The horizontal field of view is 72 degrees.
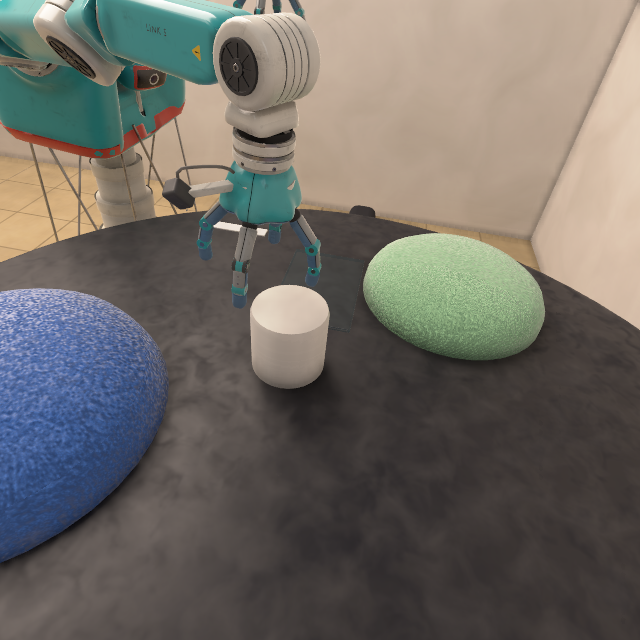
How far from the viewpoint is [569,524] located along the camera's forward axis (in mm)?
465

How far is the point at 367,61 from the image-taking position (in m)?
2.04

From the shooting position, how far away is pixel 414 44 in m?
1.96

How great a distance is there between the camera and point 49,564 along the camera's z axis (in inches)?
15.71

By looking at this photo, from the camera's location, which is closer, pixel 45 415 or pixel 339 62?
pixel 45 415

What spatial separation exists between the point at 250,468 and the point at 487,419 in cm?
30.3

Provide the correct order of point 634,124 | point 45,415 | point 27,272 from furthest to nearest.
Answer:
point 634,124 → point 27,272 → point 45,415

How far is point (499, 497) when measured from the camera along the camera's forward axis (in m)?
0.48

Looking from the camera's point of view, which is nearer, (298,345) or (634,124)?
(298,345)

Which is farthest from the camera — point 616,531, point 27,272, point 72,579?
point 27,272

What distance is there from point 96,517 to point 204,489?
0.343 ft

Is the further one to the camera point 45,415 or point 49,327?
point 49,327

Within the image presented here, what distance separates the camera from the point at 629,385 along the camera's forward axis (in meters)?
0.62

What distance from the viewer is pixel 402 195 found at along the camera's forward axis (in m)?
2.42

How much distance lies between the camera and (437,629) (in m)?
0.38

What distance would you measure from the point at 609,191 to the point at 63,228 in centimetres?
243.4

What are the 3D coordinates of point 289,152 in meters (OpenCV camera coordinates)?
(-0.028, -0.156, 0.409)

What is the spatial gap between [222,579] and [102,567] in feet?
0.36

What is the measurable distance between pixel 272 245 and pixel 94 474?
20.14 inches

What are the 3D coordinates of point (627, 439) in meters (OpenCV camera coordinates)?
(0.389, 0.151, 0.554)

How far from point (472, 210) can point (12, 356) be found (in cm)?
234.2

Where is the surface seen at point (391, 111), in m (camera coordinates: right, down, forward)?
(0.352, -1.025, 2.155)

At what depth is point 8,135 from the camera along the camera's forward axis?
2.64m
